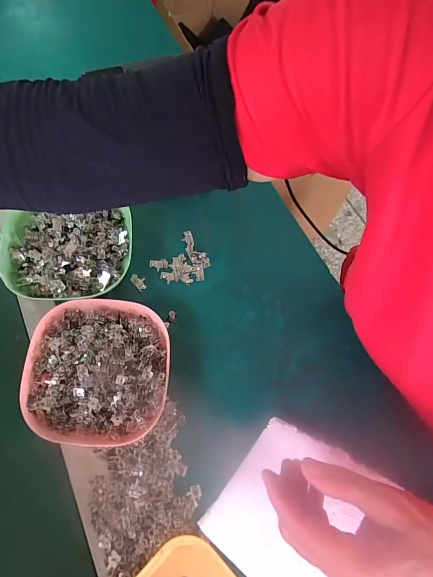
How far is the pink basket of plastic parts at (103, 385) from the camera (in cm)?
34.2
